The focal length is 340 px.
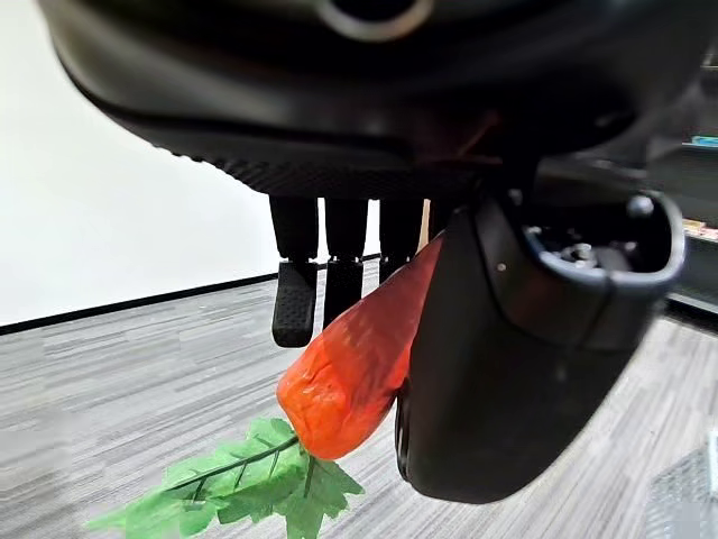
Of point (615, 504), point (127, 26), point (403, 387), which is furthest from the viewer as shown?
point (615, 504)

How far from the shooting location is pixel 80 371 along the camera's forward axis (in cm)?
126.0

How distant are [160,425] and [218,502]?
1185mm

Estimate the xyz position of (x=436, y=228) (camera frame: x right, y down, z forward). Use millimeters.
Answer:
(20, -19, 114)

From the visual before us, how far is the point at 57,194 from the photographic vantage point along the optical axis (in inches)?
53.16

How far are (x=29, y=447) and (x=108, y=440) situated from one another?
0.20 metres

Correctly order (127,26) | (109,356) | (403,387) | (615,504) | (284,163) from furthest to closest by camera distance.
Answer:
1. (109,356)
2. (615,504)
3. (403,387)
4. (284,163)
5. (127,26)

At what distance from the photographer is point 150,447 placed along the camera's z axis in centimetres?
98.4

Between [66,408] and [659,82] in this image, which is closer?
[659,82]

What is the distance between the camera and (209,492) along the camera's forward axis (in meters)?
0.12

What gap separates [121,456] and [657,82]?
4.169 feet

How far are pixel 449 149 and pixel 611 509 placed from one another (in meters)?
1.20

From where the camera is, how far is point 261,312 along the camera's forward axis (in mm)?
1771

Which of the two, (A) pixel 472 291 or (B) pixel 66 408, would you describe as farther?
(B) pixel 66 408

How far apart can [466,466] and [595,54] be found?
0.266 ft

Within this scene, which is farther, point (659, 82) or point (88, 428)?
point (88, 428)

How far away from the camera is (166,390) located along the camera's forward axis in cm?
120.6

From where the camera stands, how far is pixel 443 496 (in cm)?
9.3

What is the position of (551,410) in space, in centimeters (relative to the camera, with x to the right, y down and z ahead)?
(3.4, 2.4, 6.6)

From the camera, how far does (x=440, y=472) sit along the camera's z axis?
0.08m

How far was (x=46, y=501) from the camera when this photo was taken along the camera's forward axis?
804 mm

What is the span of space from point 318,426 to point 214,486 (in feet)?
0.18

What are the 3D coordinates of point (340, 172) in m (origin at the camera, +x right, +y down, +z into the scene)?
(-0.008, -0.025, 0.075)
